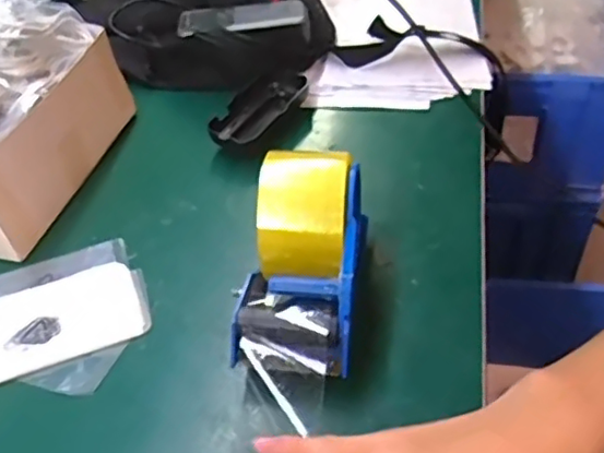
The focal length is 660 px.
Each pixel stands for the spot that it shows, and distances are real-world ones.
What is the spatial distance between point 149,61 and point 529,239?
98.5 centimetres

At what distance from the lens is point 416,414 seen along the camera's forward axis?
420 mm

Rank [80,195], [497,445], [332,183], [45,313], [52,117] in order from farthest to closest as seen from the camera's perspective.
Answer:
1. [80,195]
2. [52,117]
3. [45,313]
4. [332,183]
5. [497,445]

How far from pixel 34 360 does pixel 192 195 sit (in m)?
0.19

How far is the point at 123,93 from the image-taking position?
644 millimetres

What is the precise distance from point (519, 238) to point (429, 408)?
3.549 feet

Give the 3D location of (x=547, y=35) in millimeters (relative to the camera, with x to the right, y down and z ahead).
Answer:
(457, -354, 1224)

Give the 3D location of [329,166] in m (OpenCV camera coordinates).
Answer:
(0.019, -0.039, 0.437)

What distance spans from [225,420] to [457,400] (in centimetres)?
15.2

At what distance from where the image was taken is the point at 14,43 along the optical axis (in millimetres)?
539

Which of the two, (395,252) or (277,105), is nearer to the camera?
(395,252)

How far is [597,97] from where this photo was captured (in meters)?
1.16

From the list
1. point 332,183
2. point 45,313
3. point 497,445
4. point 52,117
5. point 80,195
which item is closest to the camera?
point 497,445

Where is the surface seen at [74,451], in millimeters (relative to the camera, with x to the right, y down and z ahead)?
(-143, 142, 422)

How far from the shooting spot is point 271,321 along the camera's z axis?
42.1 centimetres

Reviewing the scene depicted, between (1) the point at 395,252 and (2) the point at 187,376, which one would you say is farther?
(1) the point at 395,252

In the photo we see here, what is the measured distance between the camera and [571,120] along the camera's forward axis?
1191 millimetres

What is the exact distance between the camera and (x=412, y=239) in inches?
20.50

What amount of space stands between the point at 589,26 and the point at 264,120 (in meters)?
0.92

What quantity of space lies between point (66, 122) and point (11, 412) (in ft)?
0.79

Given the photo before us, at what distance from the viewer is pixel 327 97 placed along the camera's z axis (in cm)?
65.5

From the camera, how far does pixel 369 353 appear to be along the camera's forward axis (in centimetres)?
45.0

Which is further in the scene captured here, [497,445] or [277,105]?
[277,105]
